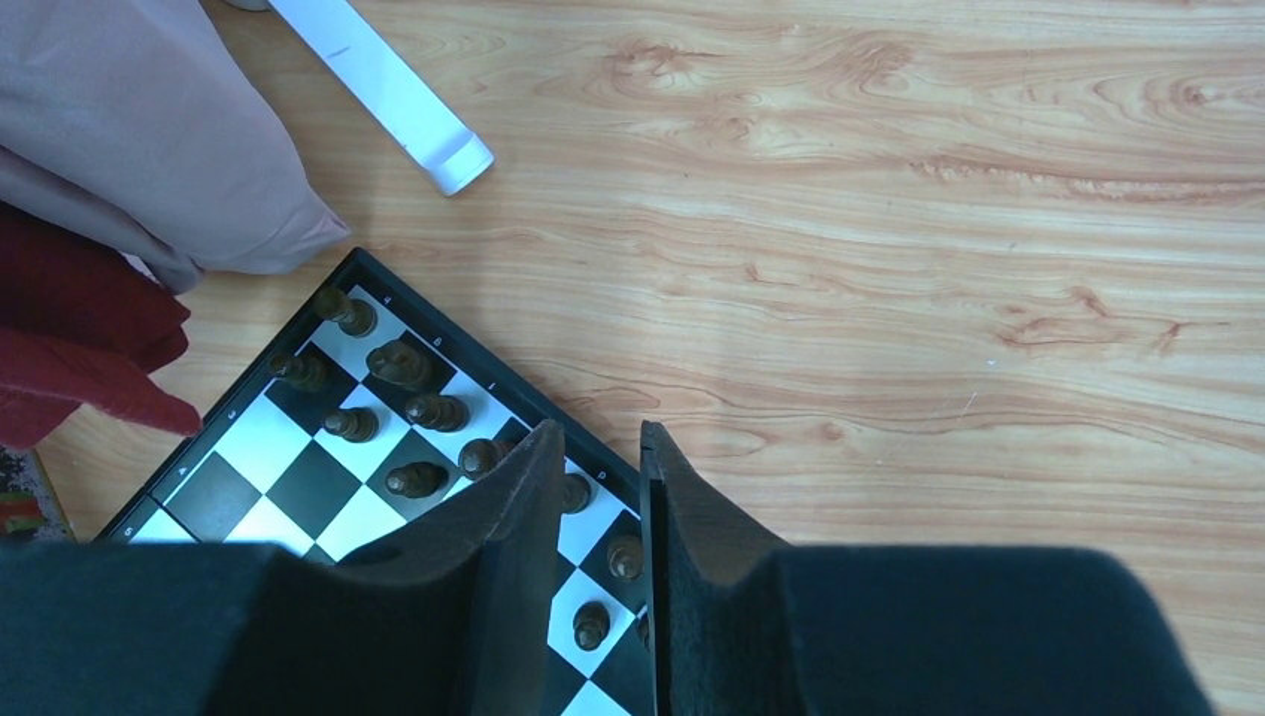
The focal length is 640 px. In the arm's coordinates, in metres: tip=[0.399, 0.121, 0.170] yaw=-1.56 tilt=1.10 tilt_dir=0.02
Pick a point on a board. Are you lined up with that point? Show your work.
Board: at (266, 481)
Where the gripper would land if lowered vertically: (621, 471)
Gap right in the image ~ -0.157 m
Gap up in the image ~ -0.004 m
Image right, in the arm's axes = (cos(yaw), sin(yaw)) = (cos(-1.56), sin(-1.56)) = (0.011, -1.000)
Image up, in the arm's axes = (-sin(yaw), cos(yaw)) = (1.000, 0.011)
Move = gap right * image right + gap up * image up = -0.157 * (0.011, -1.000) + (-0.004) * (1.000, 0.011) = (-0.006, 0.157) m
Target = tip + move = (0.399, 0.121) + (-0.006, 0.157) = (0.393, 0.278) m
Distance to move = sqrt((-0.006)**2 + 0.157**2) = 0.157 m
Lined up (within 0.02 m)? 0.157 >= 0.02, so no
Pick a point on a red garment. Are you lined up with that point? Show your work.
Red garment: at (90, 316)
Where the gripper would land if lowered vertically: (621, 471)
Gap right in the image ~ -0.172 m
Gap up in the image ~ 0.044 m
Image right, in the arm's axes = (cos(yaw), sin(yaw)) = (cos(-1.56), sin(-1.56)) = (0.011, -1.000)
Image up, in the arm's axes = (-sin(yaw), cos(yaw)) = (1.000, 0.011)
Move = gap right * image right + gap up * image up = -0.172 * (0.011, -1.000) + 0.044 * (1.000, 0.011) = (0.042, 0.172) m
Target = tip + move = (0.399, 0.121) + (0.042, 0.172) = (0.441, 0.293) m
Distance to move = sqrt(0.042**2 + 0.172**2) = 0.177 m
Lined up (within 0.02 m)? 0.177 >= 0.02, so no
